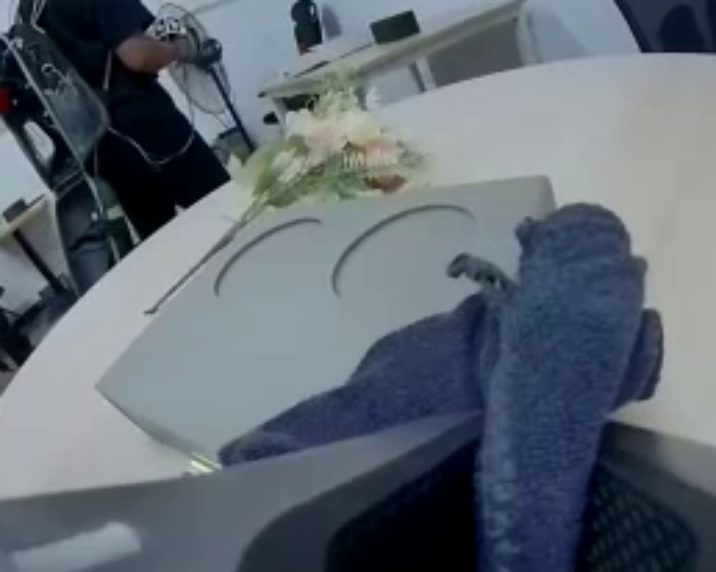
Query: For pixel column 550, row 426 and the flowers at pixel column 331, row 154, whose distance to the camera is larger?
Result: the flowers at pixel column 331, row 154
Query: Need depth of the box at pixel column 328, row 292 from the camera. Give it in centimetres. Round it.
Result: ~23 cm
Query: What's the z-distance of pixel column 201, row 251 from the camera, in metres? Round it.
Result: ~0.54 m
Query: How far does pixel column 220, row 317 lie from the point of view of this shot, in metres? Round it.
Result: ~0.26 m
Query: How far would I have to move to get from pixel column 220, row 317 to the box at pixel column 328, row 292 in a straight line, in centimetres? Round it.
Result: ~8 cm
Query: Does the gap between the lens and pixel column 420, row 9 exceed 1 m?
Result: yes
